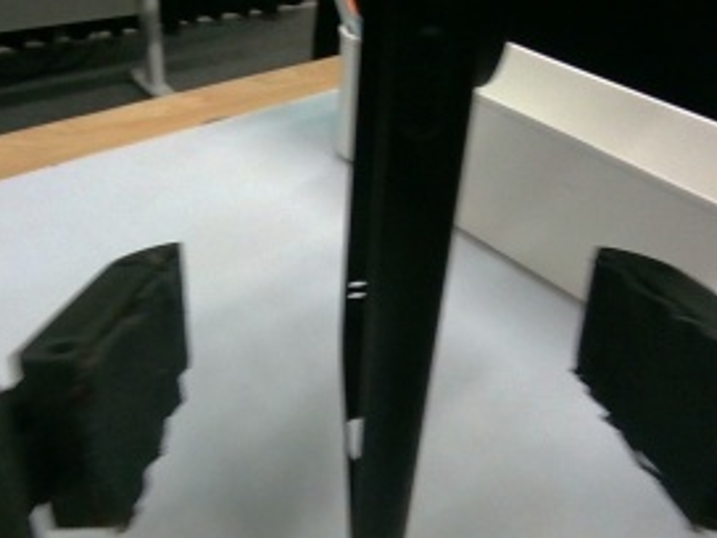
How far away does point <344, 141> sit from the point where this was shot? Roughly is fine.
17 in
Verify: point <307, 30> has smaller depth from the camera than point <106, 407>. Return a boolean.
False
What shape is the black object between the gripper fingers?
It is long, narrow and roughly rectangular.
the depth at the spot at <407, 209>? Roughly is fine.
3 in
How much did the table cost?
I can't tell the table's price from the photo.
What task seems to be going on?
Gripping or handling a black object
